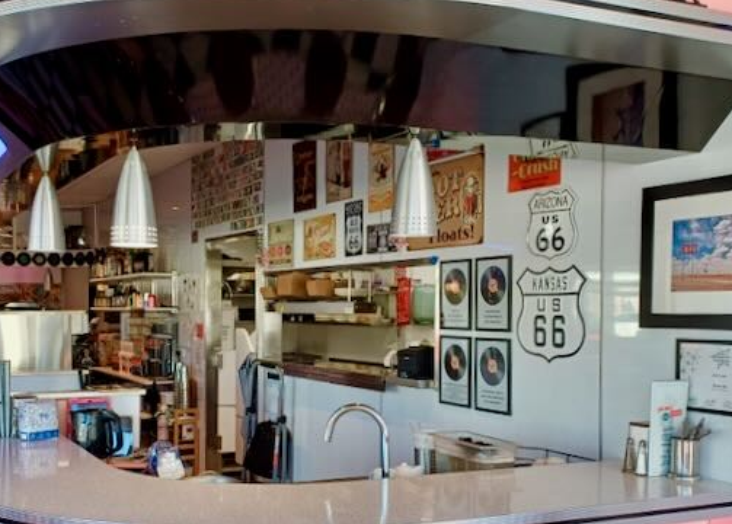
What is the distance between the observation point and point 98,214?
11.3 m

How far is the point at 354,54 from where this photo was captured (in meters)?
2.30

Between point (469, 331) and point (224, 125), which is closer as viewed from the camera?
point (224, 125)

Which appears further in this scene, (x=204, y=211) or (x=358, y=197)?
(x=204, y=211)

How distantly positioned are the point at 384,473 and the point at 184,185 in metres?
6.21

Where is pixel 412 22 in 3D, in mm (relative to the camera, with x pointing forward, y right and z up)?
(2198, 118, 627)

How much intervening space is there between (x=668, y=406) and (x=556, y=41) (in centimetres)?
148

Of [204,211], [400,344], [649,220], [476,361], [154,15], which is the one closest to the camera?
[154,15]

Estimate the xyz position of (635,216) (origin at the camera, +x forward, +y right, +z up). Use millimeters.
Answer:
(3482, 1104, 184)

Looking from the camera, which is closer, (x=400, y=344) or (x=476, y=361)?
(x=476, y=361)

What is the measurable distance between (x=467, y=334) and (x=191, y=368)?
448cm

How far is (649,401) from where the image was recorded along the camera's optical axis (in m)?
3.32

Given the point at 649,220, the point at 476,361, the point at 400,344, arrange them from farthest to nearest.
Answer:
the point at 400,344 > the point at 476,361 > the point at 649,220

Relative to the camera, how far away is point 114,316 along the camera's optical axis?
1101cm

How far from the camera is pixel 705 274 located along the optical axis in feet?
10.4

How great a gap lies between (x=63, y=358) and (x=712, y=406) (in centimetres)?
485

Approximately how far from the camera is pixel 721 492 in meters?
2.90

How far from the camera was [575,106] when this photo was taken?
2805 millimetres

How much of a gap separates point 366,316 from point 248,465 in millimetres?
1847

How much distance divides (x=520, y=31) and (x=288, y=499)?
153 centimetres

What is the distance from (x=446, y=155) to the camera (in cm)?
471

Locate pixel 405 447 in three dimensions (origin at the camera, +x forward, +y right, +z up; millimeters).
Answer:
(4854, 234, -1118)

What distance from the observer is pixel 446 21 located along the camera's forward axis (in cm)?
221
